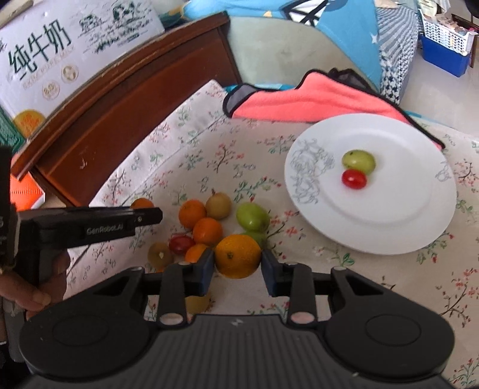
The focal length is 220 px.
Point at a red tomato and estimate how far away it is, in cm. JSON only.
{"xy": [353, 179], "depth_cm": 19.9}
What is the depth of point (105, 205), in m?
0.315
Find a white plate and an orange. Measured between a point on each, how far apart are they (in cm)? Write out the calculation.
White plate: at (404, 207), depth ≈ 17.6 cm
Orange: at (238, 253), depth ≈ 13.4 cm
Difference in the image plane ≈ 16.9 cm
Depth difference = 17.6 − 13.4 = 4.2 cm
Straight-line distance = √(difference in the image plane² + depth difference²) = √(16.9² + 4.2²) = 17.4 cm
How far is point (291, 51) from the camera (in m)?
0.340
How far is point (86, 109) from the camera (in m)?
0.257
